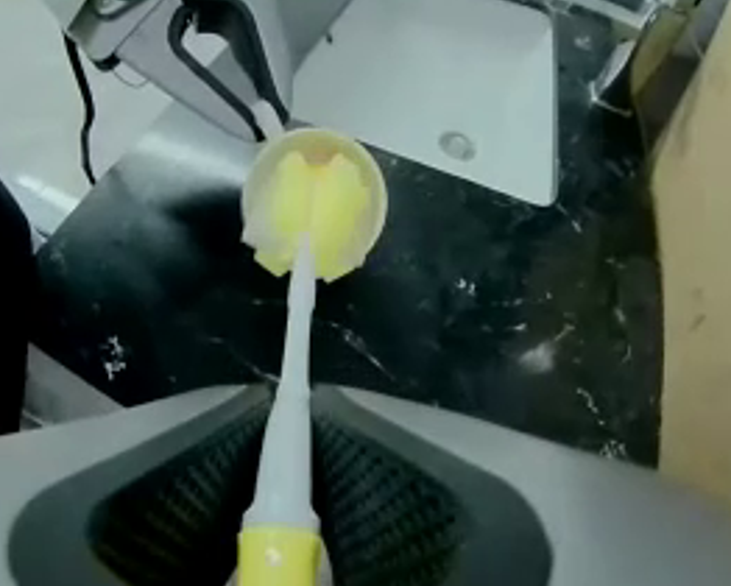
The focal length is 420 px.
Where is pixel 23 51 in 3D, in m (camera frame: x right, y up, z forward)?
(-1.643, 1.083, 1.376)

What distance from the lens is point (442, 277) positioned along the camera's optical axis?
331mm

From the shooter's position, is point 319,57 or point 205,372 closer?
point 205,372

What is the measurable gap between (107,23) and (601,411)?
0.41 m

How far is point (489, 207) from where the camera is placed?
0.37m

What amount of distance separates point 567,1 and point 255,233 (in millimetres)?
425

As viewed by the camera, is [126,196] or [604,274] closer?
[126,196]

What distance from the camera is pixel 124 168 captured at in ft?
1.05

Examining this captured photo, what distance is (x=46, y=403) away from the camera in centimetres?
24.7

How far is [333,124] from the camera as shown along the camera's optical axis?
38.8 centimetres

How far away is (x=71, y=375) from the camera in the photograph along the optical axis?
25.4 cm

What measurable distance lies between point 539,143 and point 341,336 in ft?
1.01

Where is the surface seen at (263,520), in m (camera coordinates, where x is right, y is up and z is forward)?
(-0.019, -0.048, 0.086)

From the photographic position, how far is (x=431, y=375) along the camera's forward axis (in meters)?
0.30

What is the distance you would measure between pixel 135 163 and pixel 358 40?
0.32m

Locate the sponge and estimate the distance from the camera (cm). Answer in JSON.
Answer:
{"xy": [313, 207], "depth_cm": 17.6}

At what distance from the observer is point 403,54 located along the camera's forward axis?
463 millimetres

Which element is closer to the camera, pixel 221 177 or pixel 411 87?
pixel 221 177
